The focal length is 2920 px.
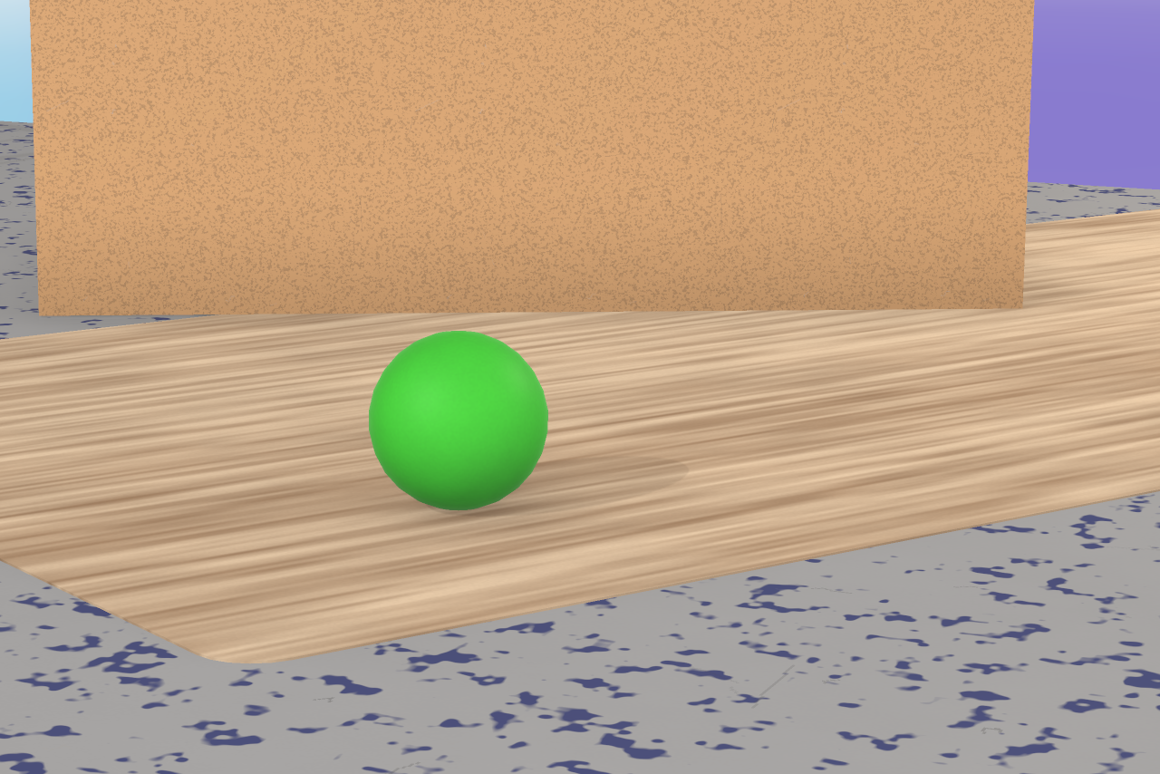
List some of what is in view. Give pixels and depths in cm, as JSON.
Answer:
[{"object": "ball", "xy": [458, 420], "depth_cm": 62.2}]

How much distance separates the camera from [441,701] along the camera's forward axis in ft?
1.672

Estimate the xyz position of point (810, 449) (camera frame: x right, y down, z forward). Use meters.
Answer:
(0.056, 0.015, 0.706)

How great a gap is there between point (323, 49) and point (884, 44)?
0.168 m

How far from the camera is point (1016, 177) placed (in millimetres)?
893

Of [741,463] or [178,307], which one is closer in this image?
[741,463]

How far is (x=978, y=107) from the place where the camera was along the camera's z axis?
2.913 ft

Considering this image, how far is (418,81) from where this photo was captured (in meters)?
0.872

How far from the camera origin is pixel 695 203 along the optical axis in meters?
0.887

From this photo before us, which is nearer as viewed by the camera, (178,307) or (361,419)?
(361,419)

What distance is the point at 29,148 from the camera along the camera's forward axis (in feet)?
4.228

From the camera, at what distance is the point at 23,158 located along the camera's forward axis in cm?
125.4

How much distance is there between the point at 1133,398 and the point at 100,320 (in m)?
0.308

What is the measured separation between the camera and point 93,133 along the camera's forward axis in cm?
86.7

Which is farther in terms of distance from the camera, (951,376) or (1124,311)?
(1124,311)

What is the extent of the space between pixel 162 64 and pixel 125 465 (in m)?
0.215

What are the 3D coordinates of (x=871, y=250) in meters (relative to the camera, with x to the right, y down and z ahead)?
(0.089, -0.042, 0.894)

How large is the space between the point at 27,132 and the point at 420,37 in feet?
1.706
